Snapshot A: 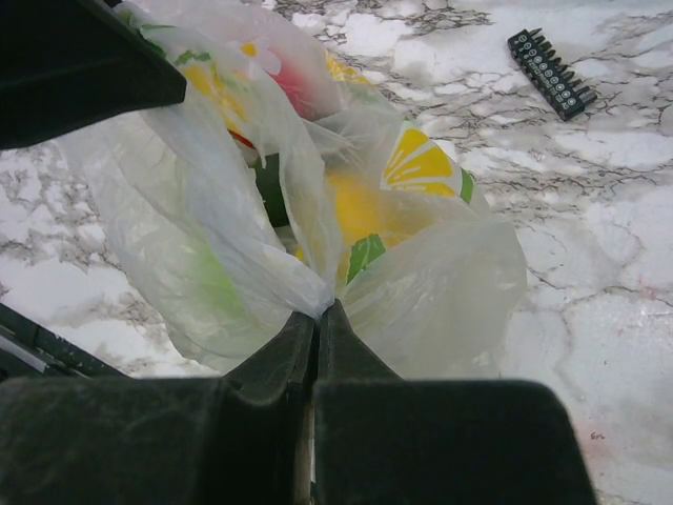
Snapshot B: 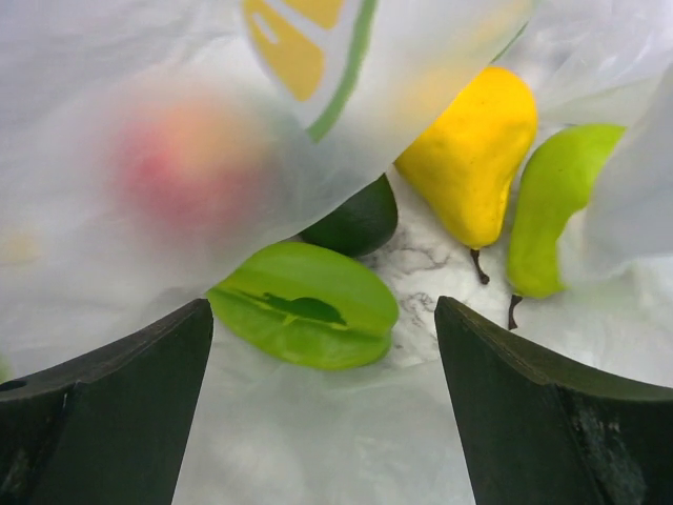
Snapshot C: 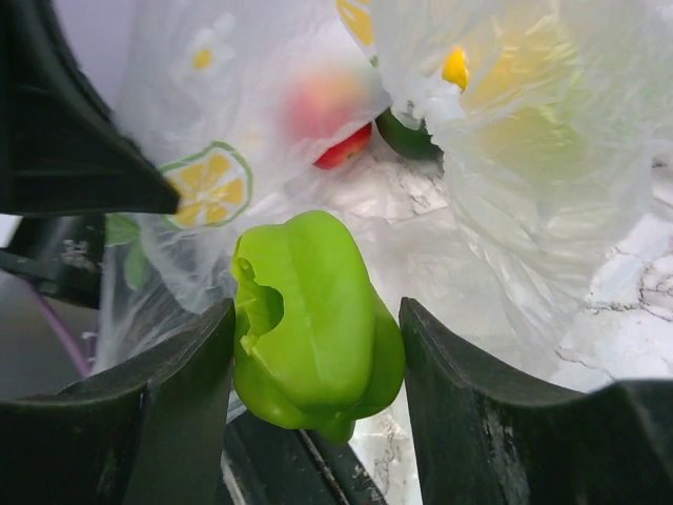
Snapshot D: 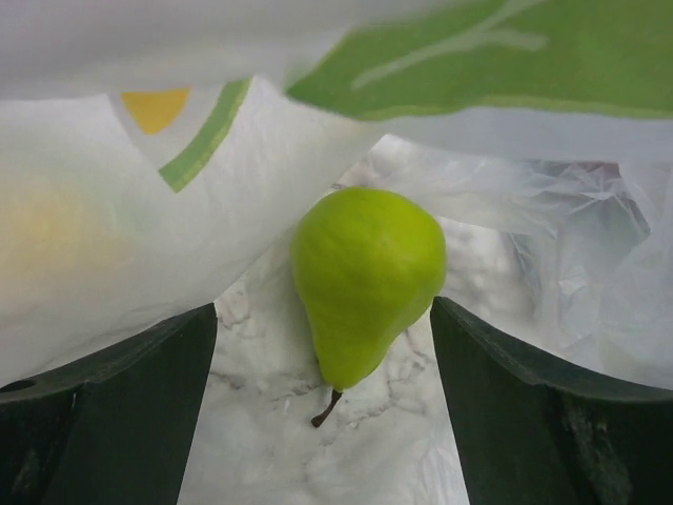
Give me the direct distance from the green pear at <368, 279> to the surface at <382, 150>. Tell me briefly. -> I'd say 5.3in.
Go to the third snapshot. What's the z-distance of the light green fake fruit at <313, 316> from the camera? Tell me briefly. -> Its depth is about 4.7in.
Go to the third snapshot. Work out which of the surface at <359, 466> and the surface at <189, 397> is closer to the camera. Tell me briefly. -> That's the surface at <189, 397>.
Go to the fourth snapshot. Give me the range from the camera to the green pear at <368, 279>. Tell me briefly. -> Depth: 6.7in.
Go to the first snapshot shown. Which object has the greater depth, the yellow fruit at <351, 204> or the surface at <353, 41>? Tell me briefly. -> I'd go with the surface at <353, 41>.
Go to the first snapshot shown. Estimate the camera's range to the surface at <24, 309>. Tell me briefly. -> I'd say 17.7in.
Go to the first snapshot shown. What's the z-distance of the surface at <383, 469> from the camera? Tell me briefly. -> I'd estimate 1.2in.
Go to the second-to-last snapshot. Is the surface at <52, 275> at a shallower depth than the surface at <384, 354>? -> no
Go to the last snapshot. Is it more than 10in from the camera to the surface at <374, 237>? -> no
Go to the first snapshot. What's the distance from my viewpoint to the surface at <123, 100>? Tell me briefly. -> Somewhere near 6.0in.
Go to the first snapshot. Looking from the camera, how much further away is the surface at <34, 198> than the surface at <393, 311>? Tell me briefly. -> It's 11.9in deeper.
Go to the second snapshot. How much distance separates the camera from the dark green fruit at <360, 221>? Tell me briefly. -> It's about 7.7in away.
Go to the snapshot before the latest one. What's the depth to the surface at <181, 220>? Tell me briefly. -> It's about 9.5in away.
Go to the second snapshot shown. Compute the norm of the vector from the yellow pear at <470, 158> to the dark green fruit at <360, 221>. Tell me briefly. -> Straight line: 2.4in.
